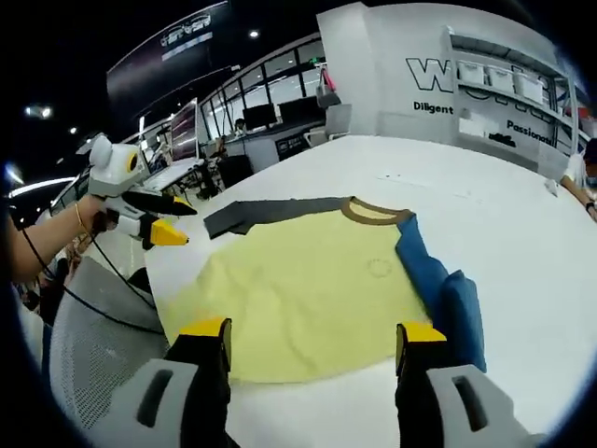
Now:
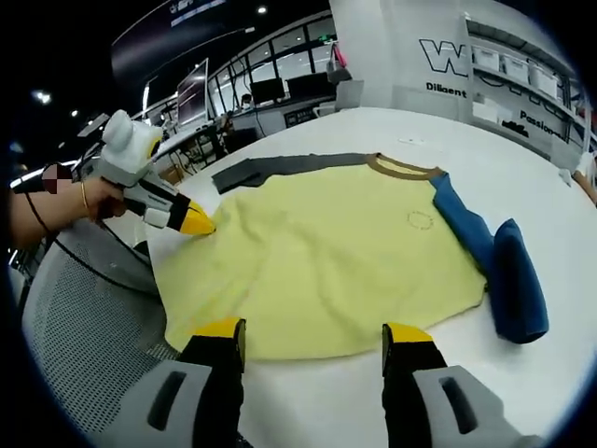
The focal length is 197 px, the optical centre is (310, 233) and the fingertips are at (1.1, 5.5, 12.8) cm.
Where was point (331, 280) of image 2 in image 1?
[297, 329]
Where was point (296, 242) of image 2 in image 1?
[269, 296]
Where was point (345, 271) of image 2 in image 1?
[308, 320]
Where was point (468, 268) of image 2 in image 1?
[418, 313]
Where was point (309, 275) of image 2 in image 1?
[279, 324]
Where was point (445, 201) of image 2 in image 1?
[407, 246]
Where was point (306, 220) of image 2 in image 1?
[280, 273]
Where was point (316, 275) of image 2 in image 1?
[285, 324]
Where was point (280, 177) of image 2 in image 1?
[261, 227]
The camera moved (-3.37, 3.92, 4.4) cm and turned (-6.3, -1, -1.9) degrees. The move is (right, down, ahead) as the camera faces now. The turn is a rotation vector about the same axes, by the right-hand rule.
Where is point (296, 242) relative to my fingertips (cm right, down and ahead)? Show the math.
Same point in image 1: (269, 296)
Lens distortion: too large to triangulate
Depth by eye ≈ 20.8 cm
Right of the camera = (x − centre x) × depth ÷ focal length = (296 − 310) × 20.8 ÷ 197 = -1.5 cm
Down from the camera = (y − centre y) × depth ÷ focal length = (242 − 233) × 20.8 ÷ 197 = 1.0 cm
Offset = (right, down, depth) − fingertips = (-1.5, 1.0, 20.8) − (1.1, 5.5, 12.8) = (-2.6, -4.5, 8.0) cm
Is that point where the fingertips would close? no
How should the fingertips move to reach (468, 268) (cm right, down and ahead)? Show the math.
Same point in image 1: (418, 313)
Lens distortion: too large to triangulate
Depth by eye ≈ 14.3 cm
Right of the camera ≈ 15.4 cm
Down from the camera ≈ 3.4 cm
Offset = (right, down, depth) − fingertips = (15.4, 3.4, 14.3) − (1.1, 5.5, 12.8) = (14.3, -2.1, 1.5) cm
Is that point where the fingertips would close? no
